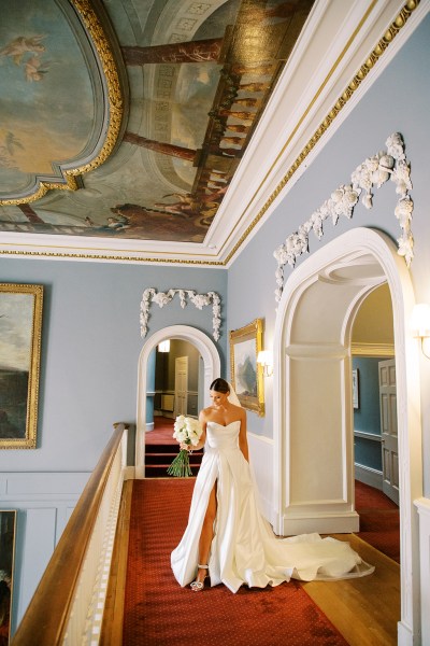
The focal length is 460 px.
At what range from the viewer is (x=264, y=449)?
269 inches

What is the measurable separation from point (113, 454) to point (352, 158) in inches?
152

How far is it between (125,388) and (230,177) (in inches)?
201

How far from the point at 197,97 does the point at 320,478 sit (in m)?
4.96

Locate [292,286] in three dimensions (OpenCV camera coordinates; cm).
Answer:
(97, -45, 570)

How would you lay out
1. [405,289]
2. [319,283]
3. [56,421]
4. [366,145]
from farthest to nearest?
[56,421]
[319,283]
[366,145]
[405,289]

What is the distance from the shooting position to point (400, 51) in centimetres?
341

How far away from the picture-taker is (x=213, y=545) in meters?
4.34

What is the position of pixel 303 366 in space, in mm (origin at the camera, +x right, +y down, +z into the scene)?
(1218, 598, 6301)

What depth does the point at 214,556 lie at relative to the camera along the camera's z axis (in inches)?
171

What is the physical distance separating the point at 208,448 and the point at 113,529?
1352 mm

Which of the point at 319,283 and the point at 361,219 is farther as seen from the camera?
the point at 319,283

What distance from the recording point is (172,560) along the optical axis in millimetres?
4656

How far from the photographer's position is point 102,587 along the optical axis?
11.1 ft

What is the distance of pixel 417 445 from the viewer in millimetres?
3090

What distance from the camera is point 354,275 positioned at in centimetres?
531

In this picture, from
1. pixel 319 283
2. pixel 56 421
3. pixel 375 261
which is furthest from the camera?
pixel 56 421

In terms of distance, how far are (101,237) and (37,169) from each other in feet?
10.3

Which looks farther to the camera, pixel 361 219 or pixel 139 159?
pixel 139 159

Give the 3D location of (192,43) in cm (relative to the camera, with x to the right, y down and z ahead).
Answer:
(-19, -246, 404)

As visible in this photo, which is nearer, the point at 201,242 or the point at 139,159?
the point at 139,159

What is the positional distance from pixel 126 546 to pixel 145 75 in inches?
201

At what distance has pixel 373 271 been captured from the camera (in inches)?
204
